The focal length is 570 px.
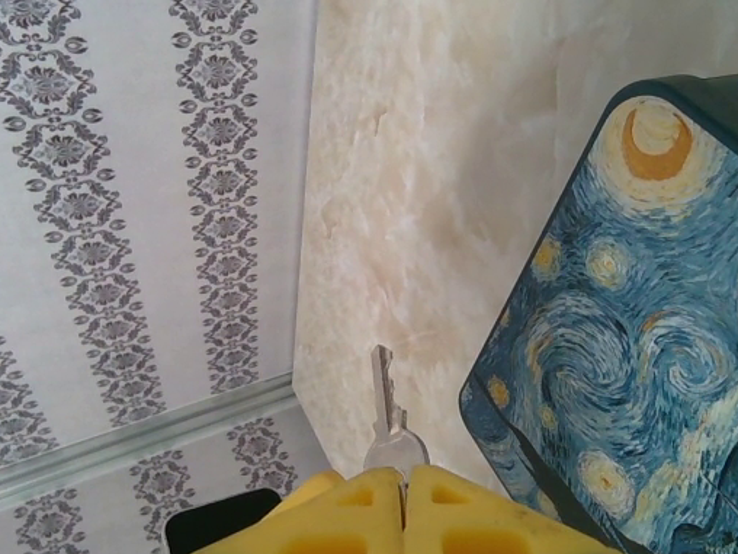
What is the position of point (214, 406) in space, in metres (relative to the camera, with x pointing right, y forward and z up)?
(-0.223, 0.839, -0.188)

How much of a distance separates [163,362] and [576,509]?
2.085ft

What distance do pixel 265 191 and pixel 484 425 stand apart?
43.6 centimetres

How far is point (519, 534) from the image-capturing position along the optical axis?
0.226 ft

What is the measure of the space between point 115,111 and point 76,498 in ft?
1.72

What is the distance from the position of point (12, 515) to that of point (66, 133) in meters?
0.52

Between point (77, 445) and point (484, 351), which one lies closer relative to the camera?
point (484, 351)

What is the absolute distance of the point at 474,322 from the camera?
0.37 m

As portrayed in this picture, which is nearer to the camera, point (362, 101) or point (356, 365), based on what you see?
point (362, 101)

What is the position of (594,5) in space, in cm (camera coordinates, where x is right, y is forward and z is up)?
(9.3, 22.9, 11.2)

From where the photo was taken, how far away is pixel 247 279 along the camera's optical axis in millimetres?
704

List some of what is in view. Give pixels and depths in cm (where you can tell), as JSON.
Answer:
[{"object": "silvery key", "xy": [388, 407]}, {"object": "box lid", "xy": [680, 322], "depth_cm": 14.3}]

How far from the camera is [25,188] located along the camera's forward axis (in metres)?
0.50

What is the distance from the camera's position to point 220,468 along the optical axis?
2.631 ft

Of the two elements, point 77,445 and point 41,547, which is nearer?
point 41,547

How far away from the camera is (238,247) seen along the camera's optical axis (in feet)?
2.17

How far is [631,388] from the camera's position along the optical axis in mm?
164

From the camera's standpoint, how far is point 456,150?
1.112ft
